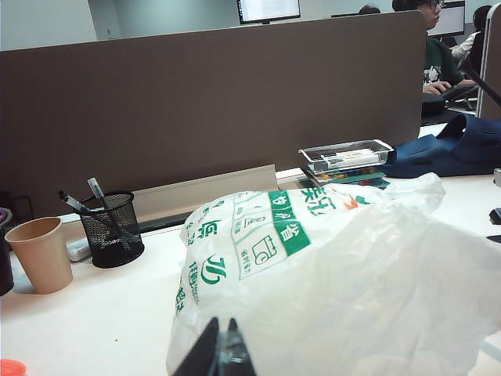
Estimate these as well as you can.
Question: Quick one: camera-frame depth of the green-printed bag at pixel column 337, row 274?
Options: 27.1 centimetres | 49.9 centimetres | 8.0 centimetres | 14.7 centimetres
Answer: 27.1 centimetres

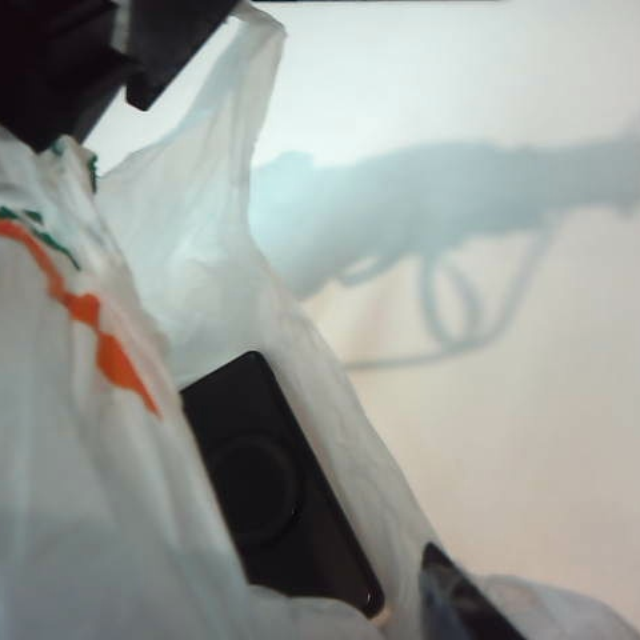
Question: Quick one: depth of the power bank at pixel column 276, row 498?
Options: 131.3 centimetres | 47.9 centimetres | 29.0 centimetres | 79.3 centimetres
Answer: 29.0 centimetres

